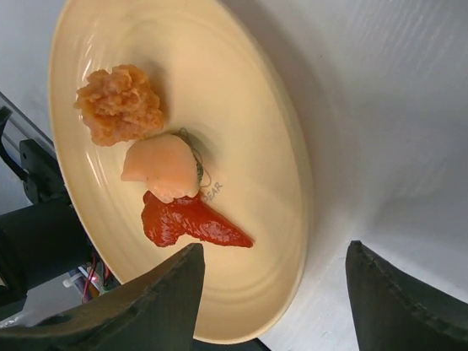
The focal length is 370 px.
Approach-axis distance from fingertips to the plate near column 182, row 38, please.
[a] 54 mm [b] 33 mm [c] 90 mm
[c]

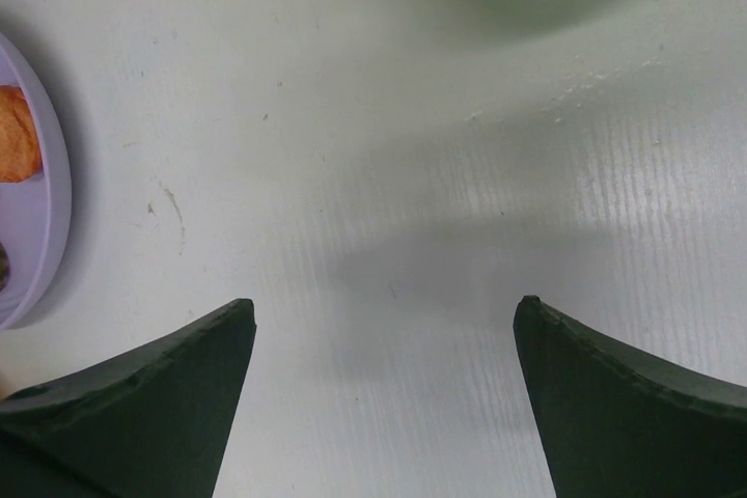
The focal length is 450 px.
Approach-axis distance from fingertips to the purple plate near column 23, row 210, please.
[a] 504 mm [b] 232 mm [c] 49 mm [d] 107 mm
[d]

